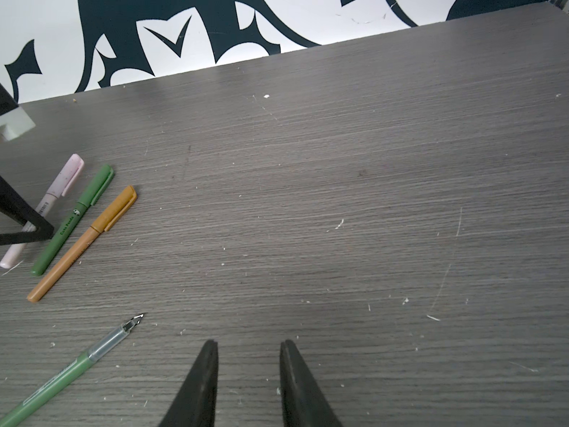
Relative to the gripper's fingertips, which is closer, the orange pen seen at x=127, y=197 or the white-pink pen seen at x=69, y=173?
orange pen
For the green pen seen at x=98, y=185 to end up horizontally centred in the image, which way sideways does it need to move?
right
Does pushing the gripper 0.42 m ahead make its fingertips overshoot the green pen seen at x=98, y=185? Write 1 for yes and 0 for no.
1
